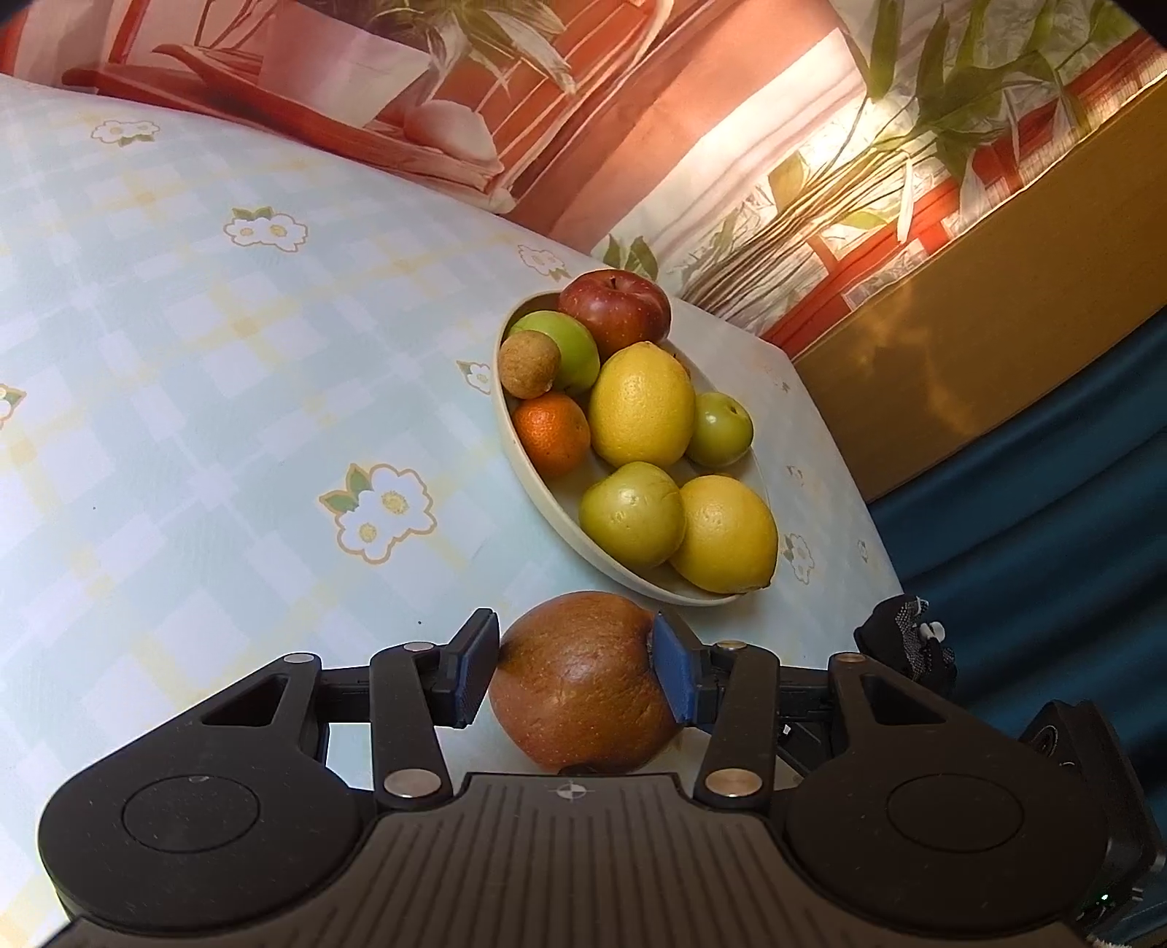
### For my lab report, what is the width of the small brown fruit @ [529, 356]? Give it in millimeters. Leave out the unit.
25

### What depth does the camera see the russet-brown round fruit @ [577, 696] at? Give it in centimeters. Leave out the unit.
14

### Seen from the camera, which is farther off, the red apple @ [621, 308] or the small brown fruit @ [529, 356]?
red apple

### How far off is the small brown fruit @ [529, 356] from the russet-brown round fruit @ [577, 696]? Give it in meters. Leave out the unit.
0.14

